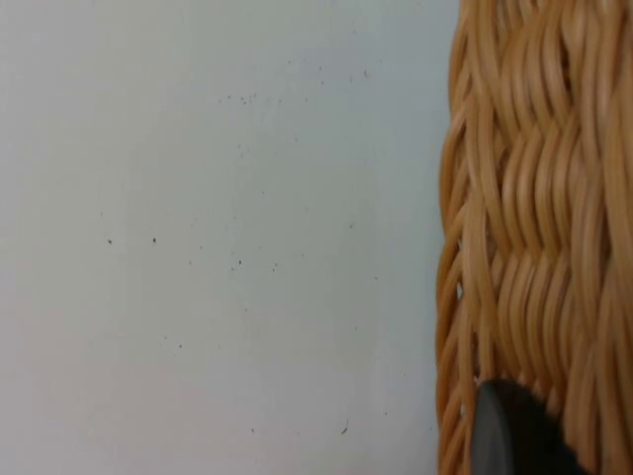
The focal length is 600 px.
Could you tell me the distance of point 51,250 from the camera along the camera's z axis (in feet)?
0.648

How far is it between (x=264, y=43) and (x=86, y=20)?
0.206ft

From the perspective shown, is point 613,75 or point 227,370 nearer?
point 613,75

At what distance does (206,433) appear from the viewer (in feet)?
0.738

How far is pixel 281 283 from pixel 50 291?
0.267ft

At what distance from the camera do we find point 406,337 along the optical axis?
263 mm

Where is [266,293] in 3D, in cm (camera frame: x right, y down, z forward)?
(-2.1, 1.7, 23.4)

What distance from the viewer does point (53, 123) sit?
19.8 centimetres

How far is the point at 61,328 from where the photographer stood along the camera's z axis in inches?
7.85

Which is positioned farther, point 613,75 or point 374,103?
point 374,103

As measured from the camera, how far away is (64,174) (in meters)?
0.199

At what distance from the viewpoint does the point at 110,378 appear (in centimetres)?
20.7

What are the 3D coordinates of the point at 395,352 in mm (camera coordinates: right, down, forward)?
(32, 45, 262)

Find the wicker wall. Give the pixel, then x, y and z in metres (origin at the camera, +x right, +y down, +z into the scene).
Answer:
[534, 248], at (0.039, 0.000, 0.112)

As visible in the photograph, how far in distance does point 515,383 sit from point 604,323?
2.7 centimetres

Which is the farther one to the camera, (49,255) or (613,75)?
(49,255)

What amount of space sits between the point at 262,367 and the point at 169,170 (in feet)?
0.269

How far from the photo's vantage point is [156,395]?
0.708 ft
